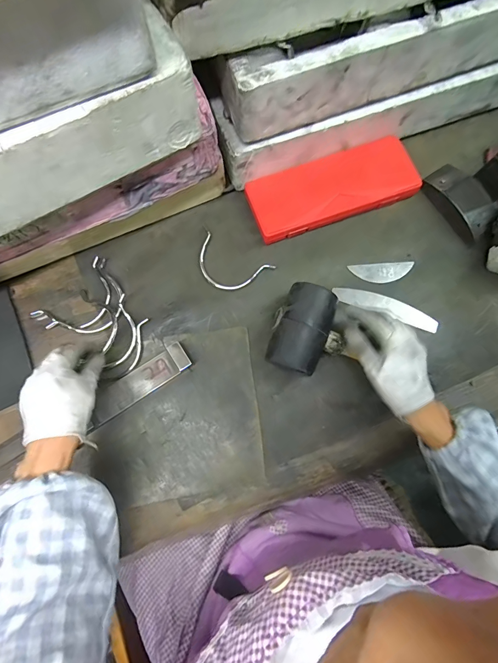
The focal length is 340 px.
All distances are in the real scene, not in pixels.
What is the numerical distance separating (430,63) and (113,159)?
406 millimetres

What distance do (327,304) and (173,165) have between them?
249 mm

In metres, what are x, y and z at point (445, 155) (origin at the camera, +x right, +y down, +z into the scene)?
(0.326, -0.292, 0.572)

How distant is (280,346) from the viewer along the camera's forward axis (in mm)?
429

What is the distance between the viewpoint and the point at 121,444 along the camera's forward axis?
0.464 metres

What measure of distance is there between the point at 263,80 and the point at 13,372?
49.5 cm

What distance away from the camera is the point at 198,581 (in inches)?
18.41

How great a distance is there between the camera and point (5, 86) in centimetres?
24.0

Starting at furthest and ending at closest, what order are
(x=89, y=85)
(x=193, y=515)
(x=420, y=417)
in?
(x=193, y=515) → (x=420, y=417) → (x=89, y=85)

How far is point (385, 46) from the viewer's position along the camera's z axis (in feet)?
1.248

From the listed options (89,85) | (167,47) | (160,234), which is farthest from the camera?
(160,234)

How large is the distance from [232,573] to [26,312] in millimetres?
458

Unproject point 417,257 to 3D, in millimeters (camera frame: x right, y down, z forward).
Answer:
(257, -113, 525)

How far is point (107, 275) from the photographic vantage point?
50.8 centimetres

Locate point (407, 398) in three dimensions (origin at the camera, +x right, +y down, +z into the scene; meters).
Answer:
(0.176, 0.075, 0.383)

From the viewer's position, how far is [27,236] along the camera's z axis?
397 millimetres

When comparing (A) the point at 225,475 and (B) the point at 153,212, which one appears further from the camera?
(B) the point at 153,212

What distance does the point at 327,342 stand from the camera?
457 millimetres

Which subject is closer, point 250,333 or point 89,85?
point 89,85

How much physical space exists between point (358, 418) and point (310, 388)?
0.076 meters

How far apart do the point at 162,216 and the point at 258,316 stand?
213 mm

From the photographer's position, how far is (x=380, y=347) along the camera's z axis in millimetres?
411
